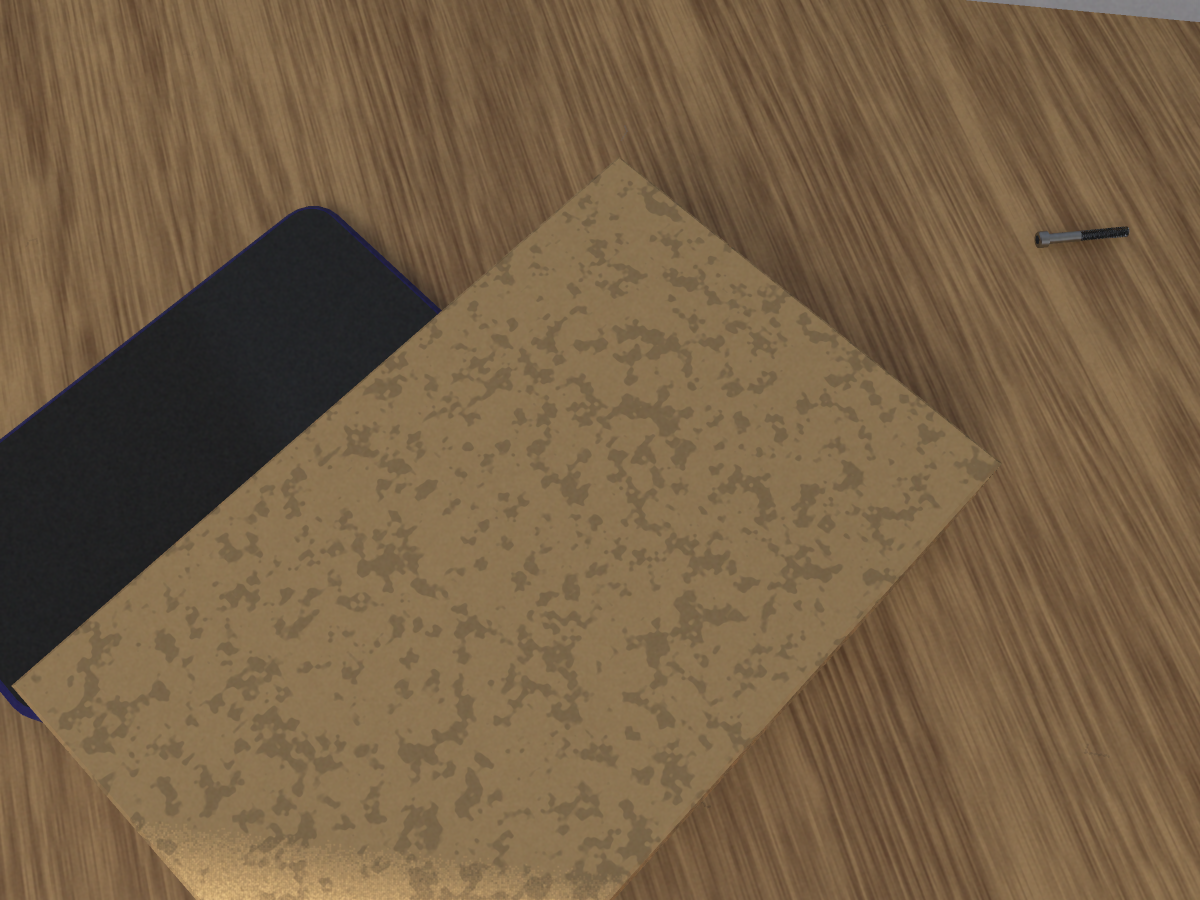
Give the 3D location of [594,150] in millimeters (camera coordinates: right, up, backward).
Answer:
(-2, 87, -355)

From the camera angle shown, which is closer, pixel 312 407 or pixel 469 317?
pixel 469 317

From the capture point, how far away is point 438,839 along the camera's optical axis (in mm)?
240

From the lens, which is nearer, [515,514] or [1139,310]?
[515,514]

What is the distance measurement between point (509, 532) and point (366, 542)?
1.21 inches

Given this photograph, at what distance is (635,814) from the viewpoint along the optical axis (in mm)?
242

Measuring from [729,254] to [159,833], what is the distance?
0.576 feet

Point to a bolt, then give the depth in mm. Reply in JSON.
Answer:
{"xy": [1076, 236], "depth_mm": 341}

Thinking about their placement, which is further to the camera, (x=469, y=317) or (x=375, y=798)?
(x=469, y=317)

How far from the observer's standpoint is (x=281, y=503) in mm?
266

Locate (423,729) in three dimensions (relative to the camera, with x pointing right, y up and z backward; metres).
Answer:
(-0.036, -0.056, -0.248)

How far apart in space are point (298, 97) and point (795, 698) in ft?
0.730

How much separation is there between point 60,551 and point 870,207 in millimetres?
233

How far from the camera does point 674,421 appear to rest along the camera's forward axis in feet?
0.900

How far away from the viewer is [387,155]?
0.354 m

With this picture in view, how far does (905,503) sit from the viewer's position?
267 mm

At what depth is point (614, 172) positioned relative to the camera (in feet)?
0.982

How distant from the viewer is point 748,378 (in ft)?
0.914
